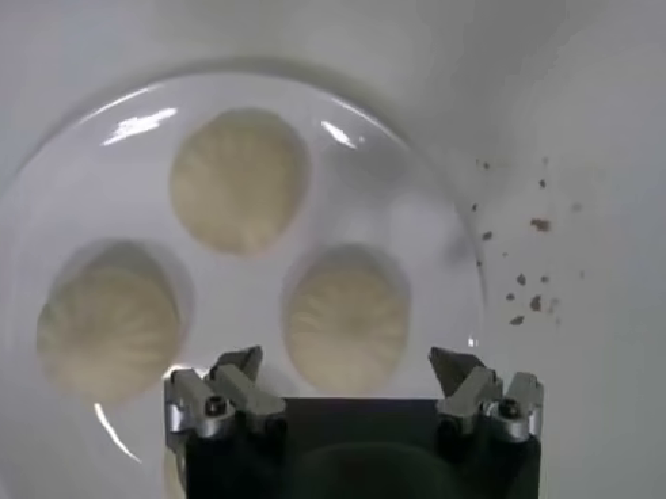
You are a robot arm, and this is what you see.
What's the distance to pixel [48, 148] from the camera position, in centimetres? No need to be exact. 26 centimetres.
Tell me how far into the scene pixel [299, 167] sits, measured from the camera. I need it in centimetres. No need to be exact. 29 centimetres.
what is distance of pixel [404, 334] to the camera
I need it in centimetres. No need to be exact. 30 centimetres.
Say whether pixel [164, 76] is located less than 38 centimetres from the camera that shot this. Yes.
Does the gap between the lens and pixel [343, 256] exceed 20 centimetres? Yes.
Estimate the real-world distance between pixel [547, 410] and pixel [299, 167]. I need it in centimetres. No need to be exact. 24 centimetres.
